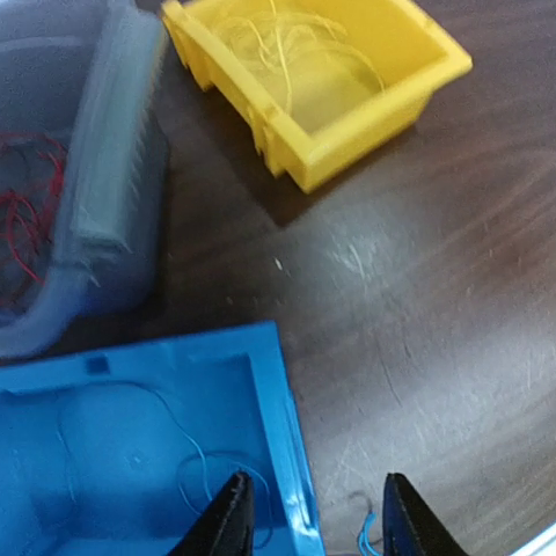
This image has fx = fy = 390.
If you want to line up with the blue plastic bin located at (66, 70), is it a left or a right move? left
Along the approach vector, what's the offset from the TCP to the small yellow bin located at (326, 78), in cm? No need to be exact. 24
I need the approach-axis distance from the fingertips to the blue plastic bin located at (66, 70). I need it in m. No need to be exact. 0.15
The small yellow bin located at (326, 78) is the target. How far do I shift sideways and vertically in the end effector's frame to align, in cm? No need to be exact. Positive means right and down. (1, -12)
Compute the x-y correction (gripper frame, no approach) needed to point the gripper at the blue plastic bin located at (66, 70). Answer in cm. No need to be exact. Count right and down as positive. (-15, -13)
